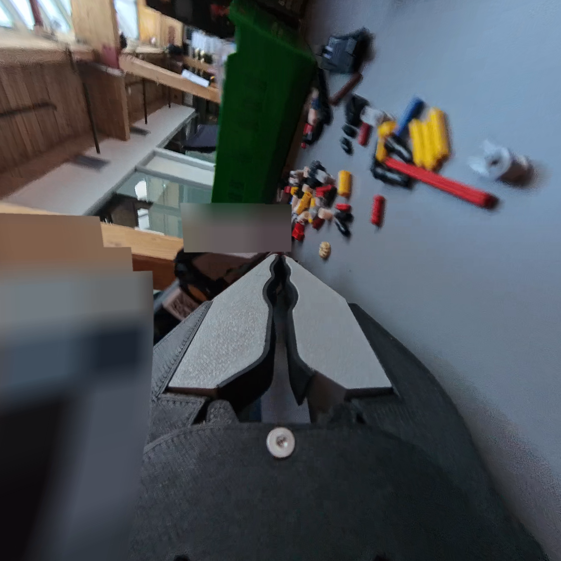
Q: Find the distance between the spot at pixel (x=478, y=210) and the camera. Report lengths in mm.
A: Approximately 80 millimeters.
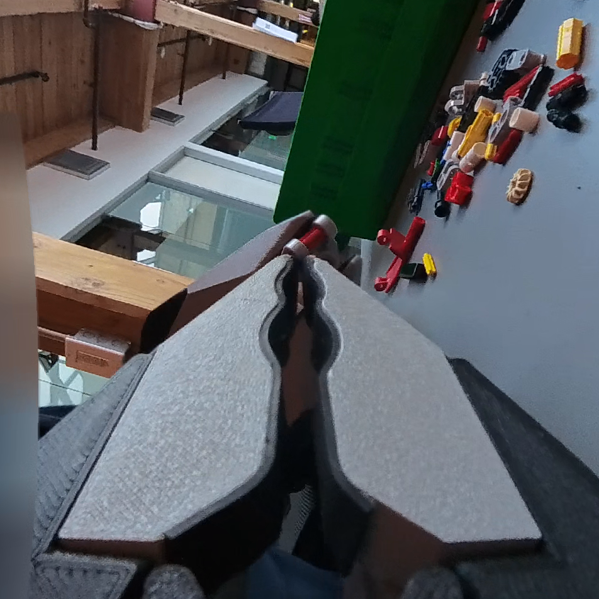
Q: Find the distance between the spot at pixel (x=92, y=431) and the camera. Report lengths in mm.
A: Approximately 79 millimeters.
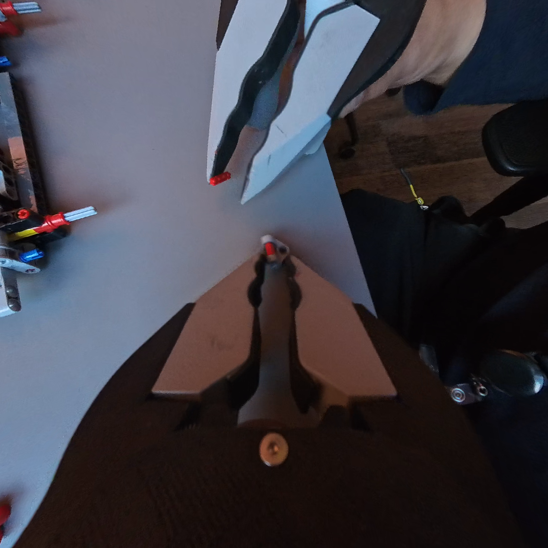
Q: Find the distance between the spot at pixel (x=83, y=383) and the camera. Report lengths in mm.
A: Approximately 130 millimeters.
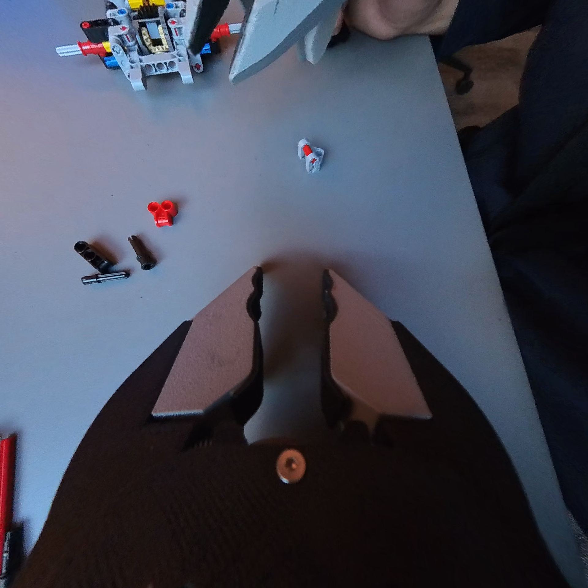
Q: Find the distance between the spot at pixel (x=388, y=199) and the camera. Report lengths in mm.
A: Approximately 171 millimeters.
